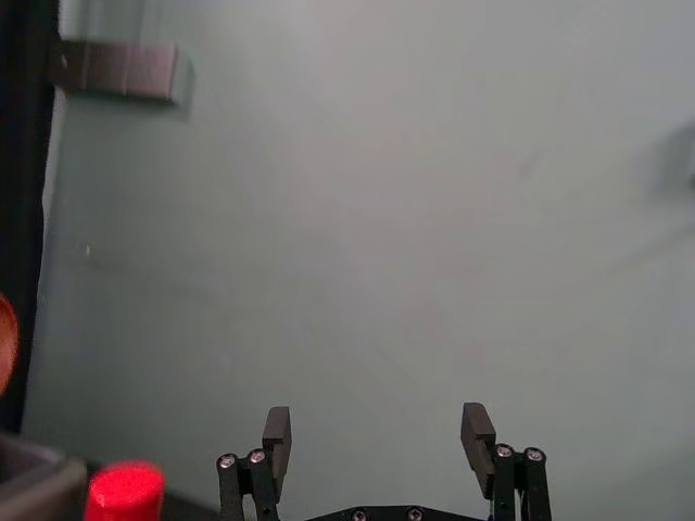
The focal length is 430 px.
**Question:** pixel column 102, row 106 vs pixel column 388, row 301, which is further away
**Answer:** pixel column 102, row 106

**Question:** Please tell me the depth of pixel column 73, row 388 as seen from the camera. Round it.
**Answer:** 0.81 m

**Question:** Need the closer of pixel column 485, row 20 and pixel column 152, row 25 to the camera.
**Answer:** pixel column 485, row 20

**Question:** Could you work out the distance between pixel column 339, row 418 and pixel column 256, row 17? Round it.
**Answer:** 0.68 m

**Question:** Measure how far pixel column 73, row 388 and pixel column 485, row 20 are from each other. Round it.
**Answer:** 0.97 m

